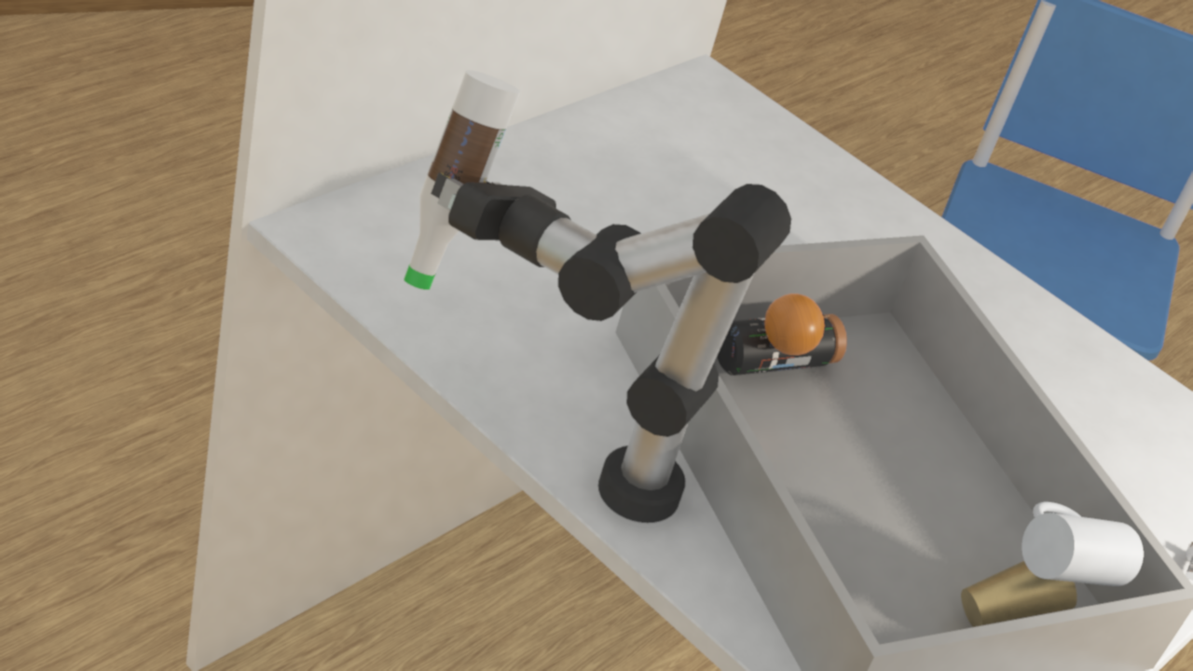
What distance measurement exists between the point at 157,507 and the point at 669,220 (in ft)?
3.61

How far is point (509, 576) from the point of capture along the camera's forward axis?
295.5 centimetres

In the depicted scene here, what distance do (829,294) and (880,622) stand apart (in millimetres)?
499

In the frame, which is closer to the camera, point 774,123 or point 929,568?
point 929,568

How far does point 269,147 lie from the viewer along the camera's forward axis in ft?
6.80

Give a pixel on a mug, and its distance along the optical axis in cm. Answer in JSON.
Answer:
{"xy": [1080, 547], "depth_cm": 175.8}

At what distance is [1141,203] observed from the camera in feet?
14.20

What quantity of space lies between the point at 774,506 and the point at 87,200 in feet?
6.87

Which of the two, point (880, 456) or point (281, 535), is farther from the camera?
point (281, 535)

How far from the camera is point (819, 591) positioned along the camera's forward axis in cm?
172.8

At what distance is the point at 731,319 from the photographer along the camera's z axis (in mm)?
1727

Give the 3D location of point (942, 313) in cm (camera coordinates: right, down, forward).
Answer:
(42.8, -2.7, 216.0)

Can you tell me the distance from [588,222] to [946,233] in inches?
20.64

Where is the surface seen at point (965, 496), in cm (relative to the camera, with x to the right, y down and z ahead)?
(42.7, 18.6, 202.5)

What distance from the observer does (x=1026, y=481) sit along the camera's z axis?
203.6 centimetres

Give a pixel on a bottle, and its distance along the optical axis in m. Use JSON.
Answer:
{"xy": [460, 163], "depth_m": 1.790}

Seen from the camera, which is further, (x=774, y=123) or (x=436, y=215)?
(x=774, y=123)

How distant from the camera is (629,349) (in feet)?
6.84

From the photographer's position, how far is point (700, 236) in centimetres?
165.4
